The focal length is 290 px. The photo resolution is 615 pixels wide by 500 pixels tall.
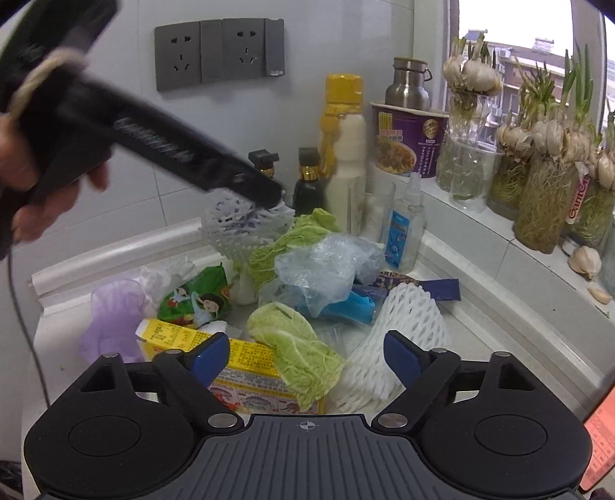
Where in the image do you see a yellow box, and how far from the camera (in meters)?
(246, 359), 0.193 meters

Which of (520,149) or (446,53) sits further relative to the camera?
(446,53)

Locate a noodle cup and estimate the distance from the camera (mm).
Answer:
(409,141), 373 mm

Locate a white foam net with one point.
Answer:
(401, 328)

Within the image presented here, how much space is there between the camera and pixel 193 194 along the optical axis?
38.4cm

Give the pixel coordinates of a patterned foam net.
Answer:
[246,227]

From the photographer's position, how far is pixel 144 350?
21.0cm

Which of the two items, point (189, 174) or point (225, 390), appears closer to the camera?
point (189, 174)

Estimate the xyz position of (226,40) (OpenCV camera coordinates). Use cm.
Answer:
(-10.0, -26.6, 28.8)

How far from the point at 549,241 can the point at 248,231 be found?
0.322 metres

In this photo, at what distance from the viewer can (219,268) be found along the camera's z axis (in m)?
0.319

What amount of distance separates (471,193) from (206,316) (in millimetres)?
345

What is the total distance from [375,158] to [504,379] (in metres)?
0.409

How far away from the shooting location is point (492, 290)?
0.923ft

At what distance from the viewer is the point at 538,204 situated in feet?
0.752

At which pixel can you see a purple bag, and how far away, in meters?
[114, 316], 0.294 meters

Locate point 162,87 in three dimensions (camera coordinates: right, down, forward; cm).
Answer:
(-17.7, -20.3, 28.8)

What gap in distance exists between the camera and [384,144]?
40.0cm

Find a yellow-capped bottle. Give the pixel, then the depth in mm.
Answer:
(343,145), 361 mm

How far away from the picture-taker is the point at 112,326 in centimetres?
28.1

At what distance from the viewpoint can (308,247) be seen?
270mm

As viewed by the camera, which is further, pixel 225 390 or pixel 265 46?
pixel 265 46

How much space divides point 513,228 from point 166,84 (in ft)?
1.463
